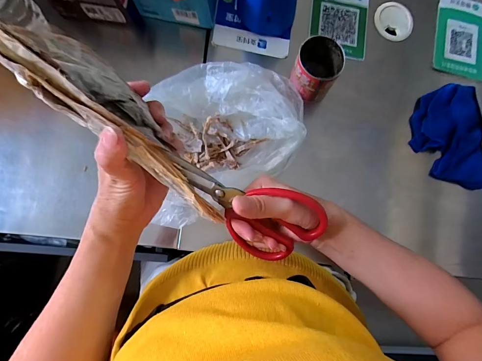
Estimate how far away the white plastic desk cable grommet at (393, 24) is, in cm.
47.7
